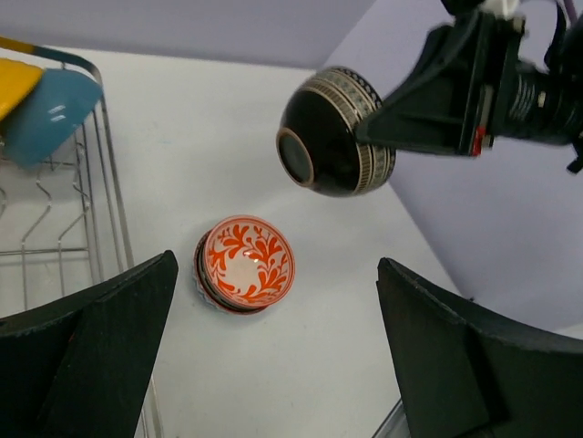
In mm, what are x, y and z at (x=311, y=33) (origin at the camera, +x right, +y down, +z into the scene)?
(47, -425, 802)

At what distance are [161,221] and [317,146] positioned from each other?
287mm

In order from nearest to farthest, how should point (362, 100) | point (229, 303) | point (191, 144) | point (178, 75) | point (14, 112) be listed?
point (362, 100)
point (14, 112)
point (229, 303)
point (191, 144)
point (178, 75)

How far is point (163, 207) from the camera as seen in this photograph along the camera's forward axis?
485mm

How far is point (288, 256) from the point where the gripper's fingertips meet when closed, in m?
0.31

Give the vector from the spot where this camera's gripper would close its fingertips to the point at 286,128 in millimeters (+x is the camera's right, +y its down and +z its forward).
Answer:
(3, -91, 133)

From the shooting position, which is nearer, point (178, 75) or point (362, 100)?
point (362, 100)

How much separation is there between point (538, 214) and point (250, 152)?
0.60 m

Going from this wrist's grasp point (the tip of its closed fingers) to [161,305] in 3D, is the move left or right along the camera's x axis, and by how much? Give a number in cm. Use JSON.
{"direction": "left", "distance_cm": 4.3}

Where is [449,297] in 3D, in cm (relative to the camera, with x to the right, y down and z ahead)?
(4.4, 2.1, 9.9)

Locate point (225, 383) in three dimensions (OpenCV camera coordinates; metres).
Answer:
(-0.077, 0.193, 0.422)

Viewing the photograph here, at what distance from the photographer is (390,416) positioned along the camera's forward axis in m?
0.54

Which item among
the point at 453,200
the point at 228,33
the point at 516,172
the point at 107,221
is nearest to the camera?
the point at 107,221

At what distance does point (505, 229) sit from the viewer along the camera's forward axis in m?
0.77

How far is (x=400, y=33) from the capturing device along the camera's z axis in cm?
80.7

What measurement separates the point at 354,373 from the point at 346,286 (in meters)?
0.14

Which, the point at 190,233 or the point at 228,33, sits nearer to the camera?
the point at 190,233

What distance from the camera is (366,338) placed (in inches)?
23.26

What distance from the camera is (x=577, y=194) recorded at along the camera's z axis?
67.4cm

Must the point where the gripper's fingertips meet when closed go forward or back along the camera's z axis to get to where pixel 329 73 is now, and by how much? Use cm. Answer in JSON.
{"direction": "forward", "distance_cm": 13.2}

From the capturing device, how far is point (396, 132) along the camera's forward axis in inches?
10.31

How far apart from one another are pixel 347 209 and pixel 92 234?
473 mm

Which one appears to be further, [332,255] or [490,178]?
[490,178]

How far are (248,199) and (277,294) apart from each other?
20.4 centimetres

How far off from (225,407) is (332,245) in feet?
1.09

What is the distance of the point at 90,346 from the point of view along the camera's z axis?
3.44 inches

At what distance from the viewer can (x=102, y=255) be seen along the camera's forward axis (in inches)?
16.10
